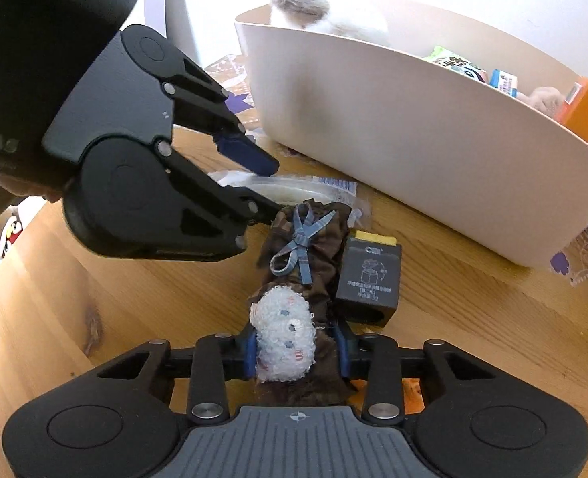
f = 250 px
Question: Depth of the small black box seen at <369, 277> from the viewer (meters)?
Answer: 0.115 m

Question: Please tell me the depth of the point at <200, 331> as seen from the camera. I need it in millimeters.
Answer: 134 mm

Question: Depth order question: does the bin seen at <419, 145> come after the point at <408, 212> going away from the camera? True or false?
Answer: false

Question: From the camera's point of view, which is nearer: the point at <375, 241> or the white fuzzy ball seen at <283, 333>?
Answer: the white fuzzy ball seen at <283, 333>

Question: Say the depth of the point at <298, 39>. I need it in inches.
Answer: 3.8 in

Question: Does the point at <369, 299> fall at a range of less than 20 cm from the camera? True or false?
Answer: true

